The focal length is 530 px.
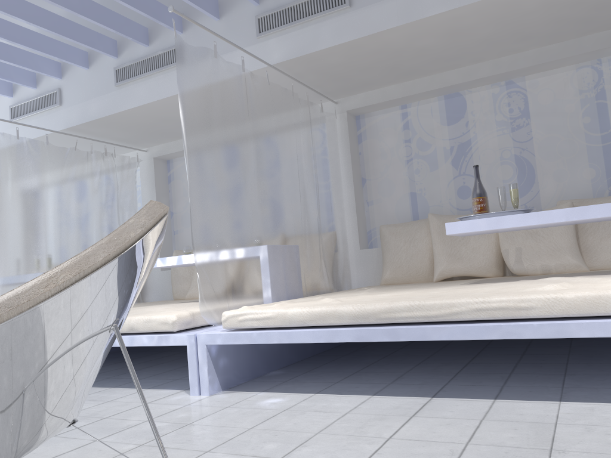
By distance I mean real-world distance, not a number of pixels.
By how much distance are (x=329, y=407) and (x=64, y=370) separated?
126cm

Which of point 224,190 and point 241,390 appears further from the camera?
point 224,190

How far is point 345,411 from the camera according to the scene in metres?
2.06

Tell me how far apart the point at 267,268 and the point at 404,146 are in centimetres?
184

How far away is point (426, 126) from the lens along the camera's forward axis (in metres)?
4.35

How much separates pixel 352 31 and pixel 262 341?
2075 mm

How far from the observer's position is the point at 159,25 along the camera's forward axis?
417 centimetres

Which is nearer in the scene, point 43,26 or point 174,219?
point 43,26

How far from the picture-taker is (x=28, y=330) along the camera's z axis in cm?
97

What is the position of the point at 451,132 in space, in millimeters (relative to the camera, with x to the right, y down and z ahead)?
(1173, -775, 4254)

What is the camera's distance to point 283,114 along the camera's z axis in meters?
3.68

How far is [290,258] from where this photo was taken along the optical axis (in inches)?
139

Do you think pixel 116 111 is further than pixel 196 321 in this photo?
Yes

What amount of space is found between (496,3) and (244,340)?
2.37 metres

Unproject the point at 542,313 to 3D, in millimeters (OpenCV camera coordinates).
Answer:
(851, 305, 1900)

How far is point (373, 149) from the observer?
4564 mm

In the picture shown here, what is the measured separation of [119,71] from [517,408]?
386 cm

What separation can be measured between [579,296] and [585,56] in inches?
101

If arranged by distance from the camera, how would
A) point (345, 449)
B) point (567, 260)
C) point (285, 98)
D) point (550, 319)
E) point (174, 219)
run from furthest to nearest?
point (174, 219)
point (285, 98)
point (567, 260)
point (550, 319)
point (345, 449)

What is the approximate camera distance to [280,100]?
3654 mm

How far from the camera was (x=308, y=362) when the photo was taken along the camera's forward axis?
10.7 ft

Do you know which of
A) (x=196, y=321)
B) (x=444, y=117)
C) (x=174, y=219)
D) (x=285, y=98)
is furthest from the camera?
(x=174, y=219)

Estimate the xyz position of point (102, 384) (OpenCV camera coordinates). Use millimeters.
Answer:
(-1207, 924, 3144)
